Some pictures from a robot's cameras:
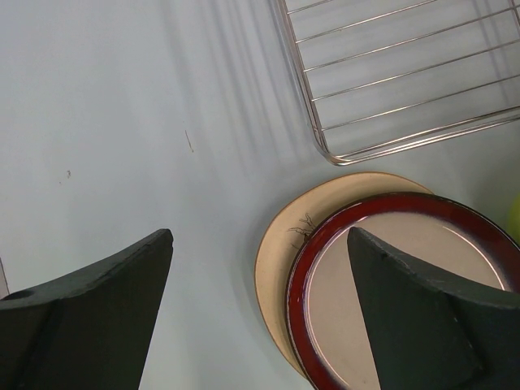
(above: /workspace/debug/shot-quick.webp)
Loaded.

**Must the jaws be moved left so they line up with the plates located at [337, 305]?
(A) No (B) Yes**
(A) No

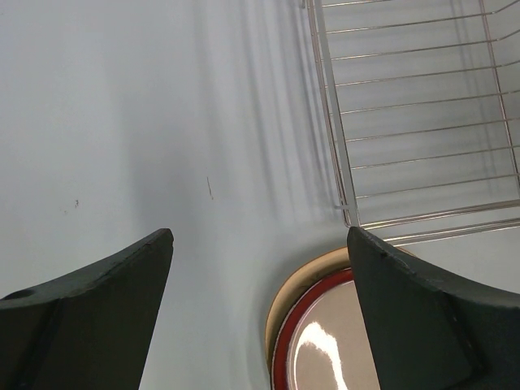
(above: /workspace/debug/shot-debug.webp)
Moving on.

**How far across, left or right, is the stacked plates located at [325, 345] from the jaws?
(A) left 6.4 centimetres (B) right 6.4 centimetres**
(B) right 6.4 centimetres

